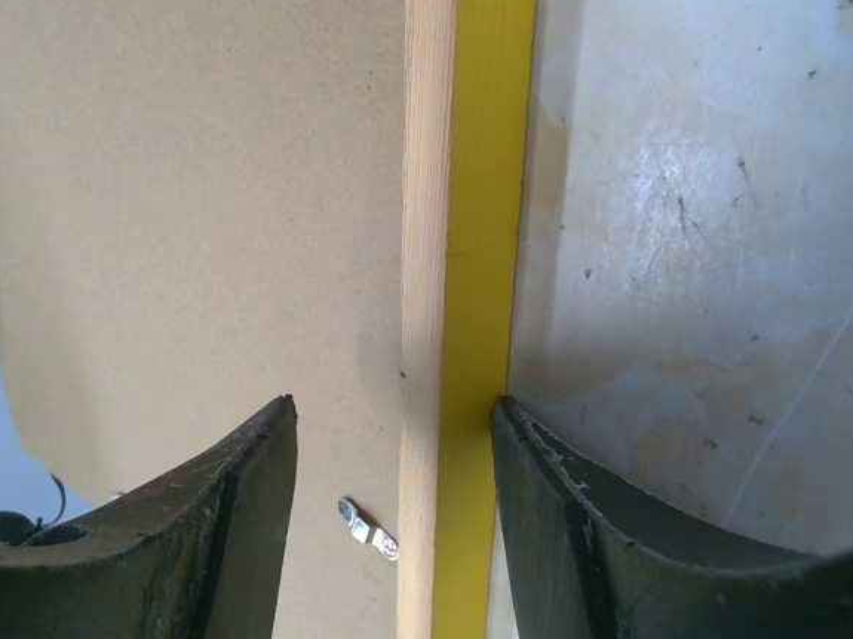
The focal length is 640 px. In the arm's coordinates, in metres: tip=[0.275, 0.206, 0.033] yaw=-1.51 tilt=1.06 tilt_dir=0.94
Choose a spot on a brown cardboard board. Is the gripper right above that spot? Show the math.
Brown cardboard board: at (178, 95)
Where the gripper would land: (395, 411)
Error right in the picture ≈ -0.101 m
Error up in the picture ≈ 0.073 m
Picture right, in the arm's axes = (cos(yaw), sin(yaw)) = (cos(-1.51), sin(-1.51)) = (0.061, -0.998)
Picture up, in the arm's axes = (-sin(yaw), cos(yaw)) = (0.998, 0.061)
Move = error right · picture right + error up · picture up = -0.101 · (0.061, -0.998) + 0.073 · (0.998, 0.061) = (0.067, 0.105) m
Goal = tip + move = (0.275, 0.206) + (0.067, 0.105) = (0.342, 0.311) m
Length of the move = √(0.067² + 0.105²) = 0.125 m
Lined up (within 0.02 m)? 0.125 ≥ 0.02, so no
